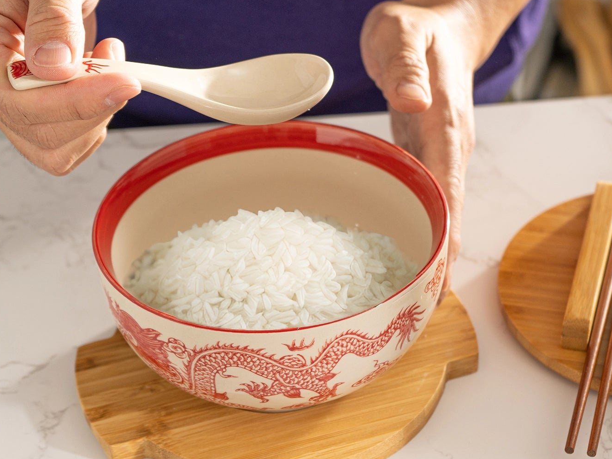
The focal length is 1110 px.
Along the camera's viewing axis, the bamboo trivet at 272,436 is 497 mm out.
